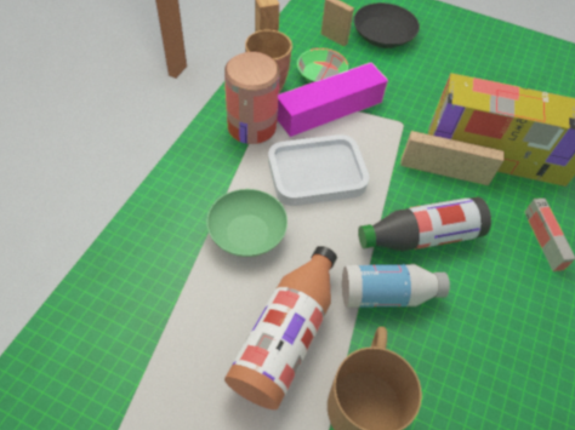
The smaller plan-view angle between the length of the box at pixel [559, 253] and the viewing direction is 14°.
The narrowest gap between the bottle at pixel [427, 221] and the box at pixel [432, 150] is 5.9 centimeters.
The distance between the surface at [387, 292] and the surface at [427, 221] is 11.3 centimeters.
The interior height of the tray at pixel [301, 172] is 1.1 centimeters.
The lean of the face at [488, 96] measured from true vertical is 90°.
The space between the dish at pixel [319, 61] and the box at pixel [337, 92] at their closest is 1.3 centimeters.
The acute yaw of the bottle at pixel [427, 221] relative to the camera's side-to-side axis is 13°.
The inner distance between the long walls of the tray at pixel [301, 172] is 8.5 centimeters.
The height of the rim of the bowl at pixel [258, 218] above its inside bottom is 2.6 centimeters.
